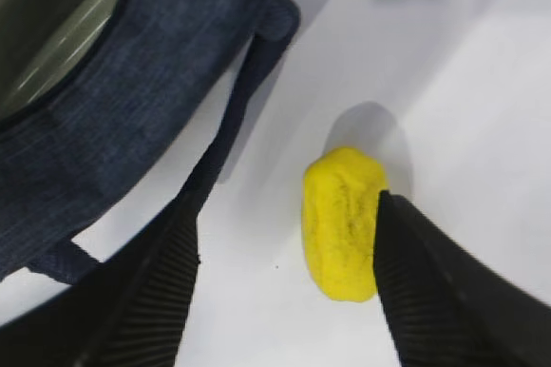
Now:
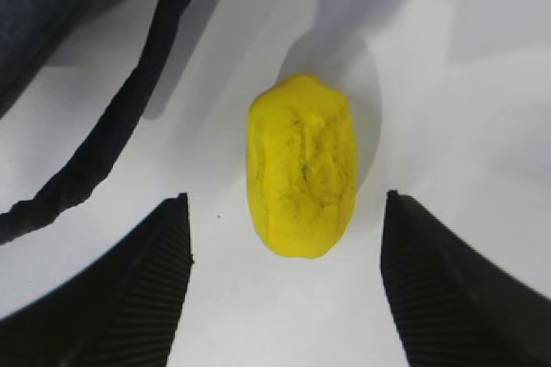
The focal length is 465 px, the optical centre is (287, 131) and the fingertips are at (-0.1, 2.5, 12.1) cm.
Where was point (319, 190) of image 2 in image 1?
[363, 243]
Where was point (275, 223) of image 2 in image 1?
[327, 271]
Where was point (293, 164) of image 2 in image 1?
[341, 221]
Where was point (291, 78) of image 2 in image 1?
[336, 150]
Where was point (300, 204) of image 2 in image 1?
[348, 255]
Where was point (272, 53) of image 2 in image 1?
[321, 129]
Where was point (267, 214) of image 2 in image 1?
[321, 263]
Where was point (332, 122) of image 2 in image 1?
[371, 186]
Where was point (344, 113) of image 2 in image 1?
[381, 178]
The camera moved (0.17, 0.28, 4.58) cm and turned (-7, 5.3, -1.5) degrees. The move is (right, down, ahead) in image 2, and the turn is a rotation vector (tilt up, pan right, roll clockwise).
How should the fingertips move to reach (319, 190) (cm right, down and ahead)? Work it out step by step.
Same point in image 1: (363, 243)
Lens distortion: small
Corrected for the turn = (363, 243) rotated by (7, -5.3, 1.5) degrees = (316, 185)
Shift in y = 185 - 190 = -5 px, too small to triangulate
Depth by eye ~ 17.1 cm
Right of the camera = (x - centre x) * depth / focal length = (319 - 287) * 17.1 / 465 = 1.2 cm
Down from the camera = (y - centre y) * depth / focal length = (190 - 131) * 17.1 / 465 = 2.2 cm
Offset = (right, down, depth) - fingertips = (1.2, 2.2, 17.1) - (-0.1, 2.5, 12.1) = (1.3, -0.3, 5.0) cm
Would closing now pinch that exact spot? no
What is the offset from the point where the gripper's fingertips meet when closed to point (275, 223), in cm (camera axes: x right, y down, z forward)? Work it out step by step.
Same point in image 1: (327, 271)
Lens distortion: small, but the shift is too small to rely on once the turn is undone
Depth by eye ~ 17.4 cm
Right of the camera = (x - centre x) * depth / focal length = (275 - 287) * 17.4 / 465 = -0.4 cm
Down from the camera = (y - centre y) * depth / focal length = (223 - 131) * 17.4 / 465 = 3.4 cm
Offset = (right, down, depth) - fingertips = (-0.4, 3.4, 17.4) - (-0.1, 2.5, 12.1) = (-0.3, 0.9, 5.3) cm
Would closing now pinch that exact spot? no
